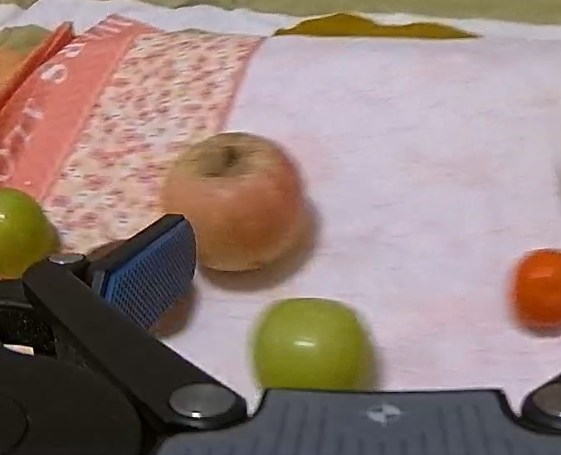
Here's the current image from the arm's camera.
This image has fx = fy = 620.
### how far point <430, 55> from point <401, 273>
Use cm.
16.2 cm

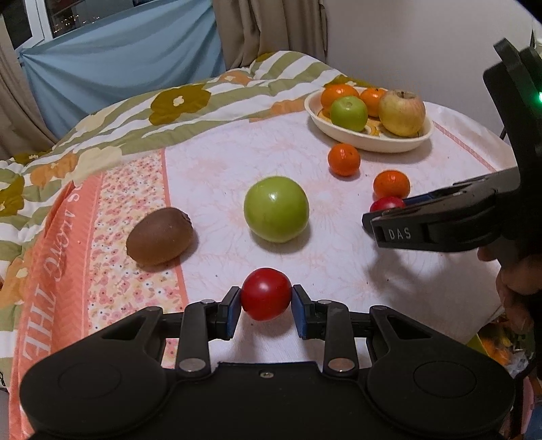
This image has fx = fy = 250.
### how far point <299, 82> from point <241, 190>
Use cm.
79.0 cm

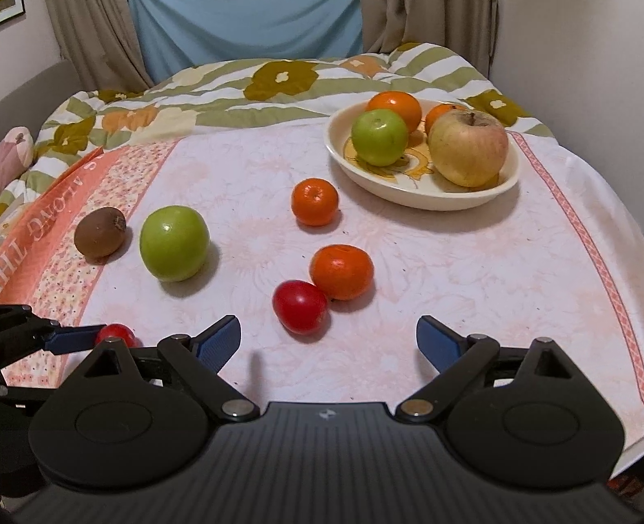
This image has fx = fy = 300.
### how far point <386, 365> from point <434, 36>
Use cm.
137.1 cm

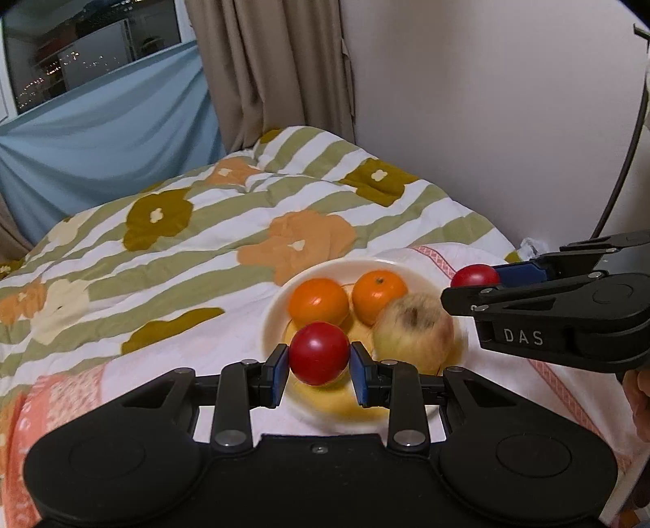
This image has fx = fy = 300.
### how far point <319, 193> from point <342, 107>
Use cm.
73.8 cm

